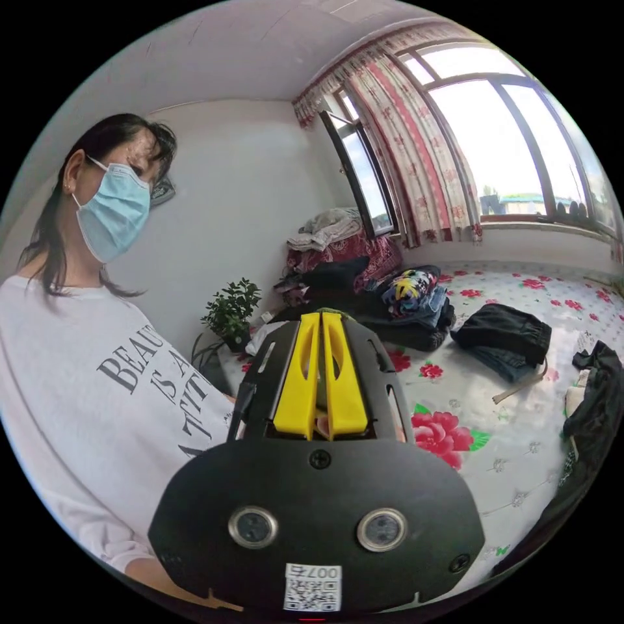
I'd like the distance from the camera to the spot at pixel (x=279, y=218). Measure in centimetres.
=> 179.5 centimetres
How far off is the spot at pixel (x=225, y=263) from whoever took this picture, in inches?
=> 62.1 inches
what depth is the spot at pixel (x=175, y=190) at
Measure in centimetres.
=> 116.6 centimetres
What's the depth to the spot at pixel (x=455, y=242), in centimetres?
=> 150.5 centimetres
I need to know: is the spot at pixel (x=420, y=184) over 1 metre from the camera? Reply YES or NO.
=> YES
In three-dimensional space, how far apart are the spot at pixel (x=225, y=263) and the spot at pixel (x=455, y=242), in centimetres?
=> 240.0 centimetres
